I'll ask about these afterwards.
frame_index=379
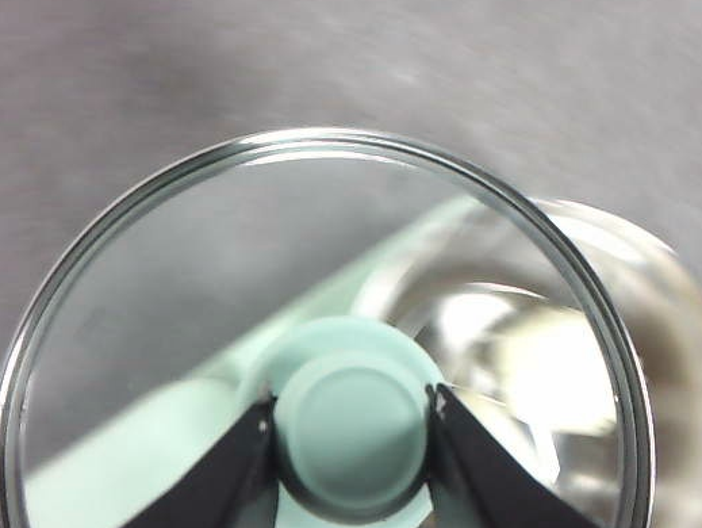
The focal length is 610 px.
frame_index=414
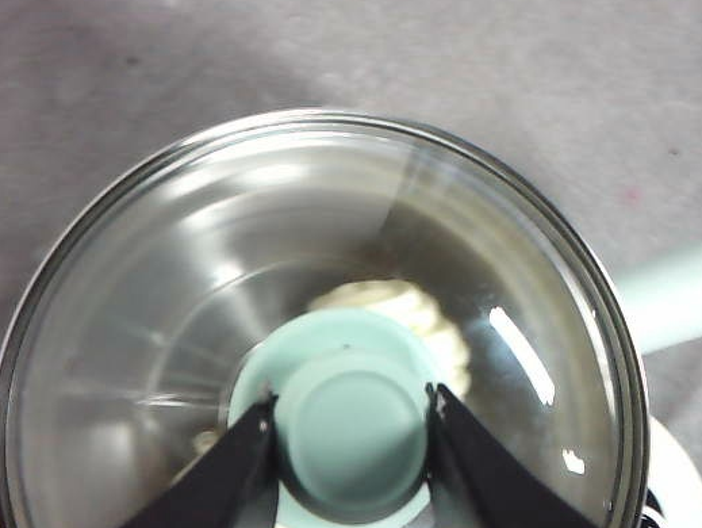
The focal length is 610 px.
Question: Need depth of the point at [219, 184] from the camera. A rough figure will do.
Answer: 6 inches

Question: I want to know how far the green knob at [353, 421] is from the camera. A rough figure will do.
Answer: 4 inches

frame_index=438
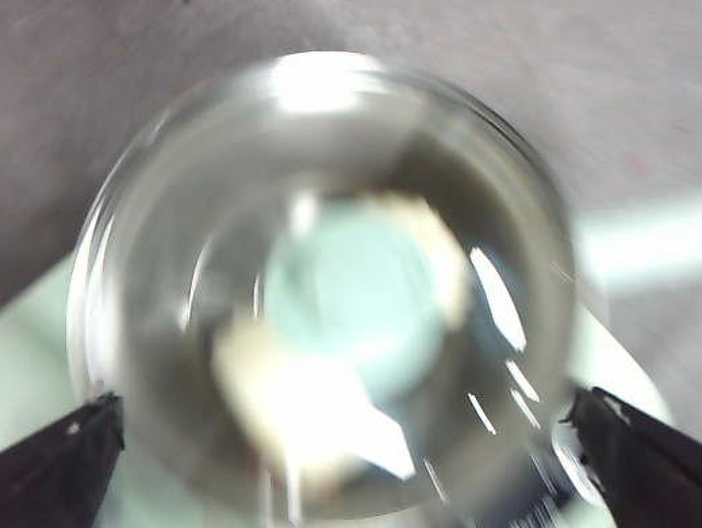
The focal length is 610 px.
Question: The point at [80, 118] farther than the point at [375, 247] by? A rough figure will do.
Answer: 7 inches

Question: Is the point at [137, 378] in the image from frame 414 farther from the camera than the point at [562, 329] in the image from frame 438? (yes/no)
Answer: no

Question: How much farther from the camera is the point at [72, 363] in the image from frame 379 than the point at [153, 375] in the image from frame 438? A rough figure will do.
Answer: 6 inches

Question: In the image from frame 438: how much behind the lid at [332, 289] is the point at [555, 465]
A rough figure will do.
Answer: 4 inches

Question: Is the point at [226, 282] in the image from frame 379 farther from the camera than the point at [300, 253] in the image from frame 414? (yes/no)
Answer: yes

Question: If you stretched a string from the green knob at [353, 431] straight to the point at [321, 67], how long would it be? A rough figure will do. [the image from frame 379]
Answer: 13 inches

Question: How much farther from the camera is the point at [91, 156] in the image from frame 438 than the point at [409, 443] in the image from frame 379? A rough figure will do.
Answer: 9 inches

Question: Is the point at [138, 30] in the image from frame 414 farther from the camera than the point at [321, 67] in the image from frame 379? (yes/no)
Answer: no

